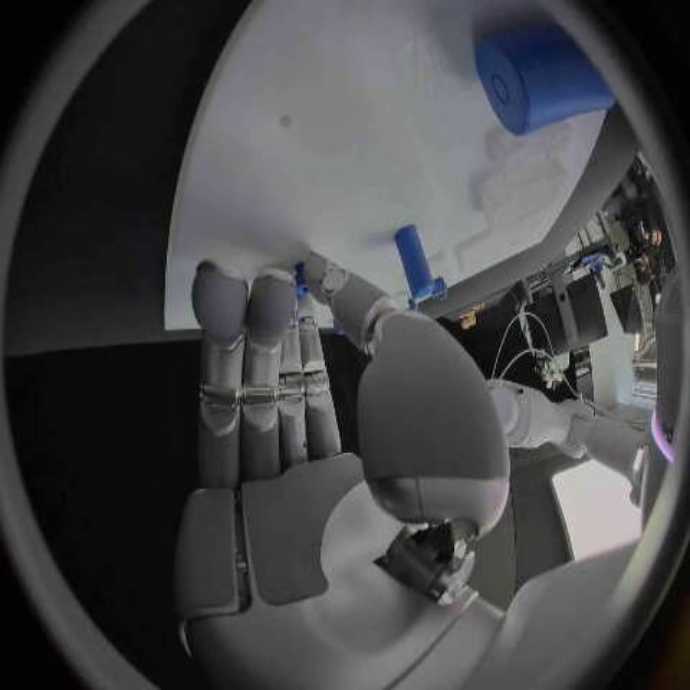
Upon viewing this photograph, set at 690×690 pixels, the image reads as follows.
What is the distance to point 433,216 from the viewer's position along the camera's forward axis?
0.123 metres

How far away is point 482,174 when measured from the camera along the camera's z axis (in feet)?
0.283

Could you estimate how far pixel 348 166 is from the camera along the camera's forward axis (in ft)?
0.246

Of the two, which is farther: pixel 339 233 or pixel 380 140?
pixel 339 233

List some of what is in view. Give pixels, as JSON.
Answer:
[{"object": "small blue peg", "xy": [302, 286]}]

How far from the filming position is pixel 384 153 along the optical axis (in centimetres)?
7.2

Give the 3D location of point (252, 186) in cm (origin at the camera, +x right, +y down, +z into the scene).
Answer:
(-3.6, -5.3, 6.7)

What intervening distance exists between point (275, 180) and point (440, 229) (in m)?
0.135

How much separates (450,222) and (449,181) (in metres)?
0.047

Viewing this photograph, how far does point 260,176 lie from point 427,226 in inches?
4.88

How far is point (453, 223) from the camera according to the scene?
0.444ft

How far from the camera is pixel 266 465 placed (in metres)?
0.082

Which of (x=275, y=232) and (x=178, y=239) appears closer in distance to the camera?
(x=178, y=239)

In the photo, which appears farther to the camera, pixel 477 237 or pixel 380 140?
pixel 477 237

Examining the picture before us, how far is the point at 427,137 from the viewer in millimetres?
65

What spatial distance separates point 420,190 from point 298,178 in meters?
0.073

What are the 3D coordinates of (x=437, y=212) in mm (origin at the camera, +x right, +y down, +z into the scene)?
(72, -77, 119)

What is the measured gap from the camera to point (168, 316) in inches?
5.09
